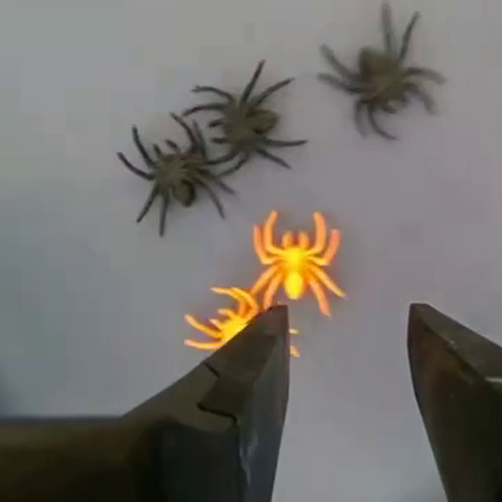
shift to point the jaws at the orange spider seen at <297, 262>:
14 millimetres to the left; 4 millimetres up.
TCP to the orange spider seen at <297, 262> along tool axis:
31 millimetres.
